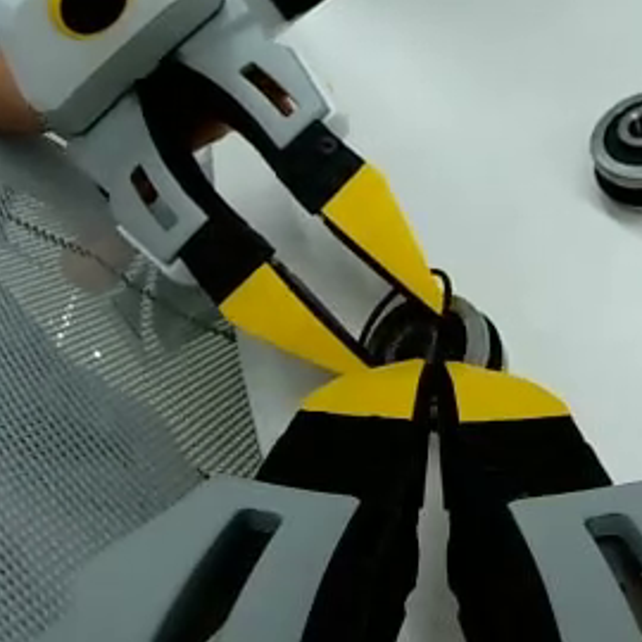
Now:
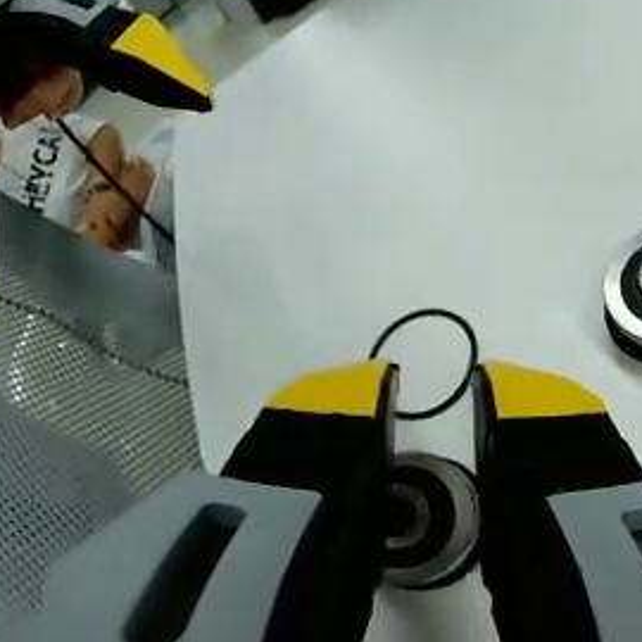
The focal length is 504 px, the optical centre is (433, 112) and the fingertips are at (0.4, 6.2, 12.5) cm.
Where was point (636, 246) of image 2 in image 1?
[617, 110]
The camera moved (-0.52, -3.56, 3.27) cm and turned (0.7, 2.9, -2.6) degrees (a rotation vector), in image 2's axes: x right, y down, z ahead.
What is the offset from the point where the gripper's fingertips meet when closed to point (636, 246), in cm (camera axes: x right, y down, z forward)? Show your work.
In image 1: (617, 110)
Lens distortion: too large to triangulate
Depth by eye ≈ 13.8 cm
Right of the camera ≈ 6.0 cm
Down from the camera ≈ 4.0 cm
Offset = (right, down, depth) - fingertips = (6.0, 4.0, 13.8) - (0.4, 6.2, 12.5) = (5.6, -2.2, 1.3) cm
Would the fingertips close on that exact spot? no
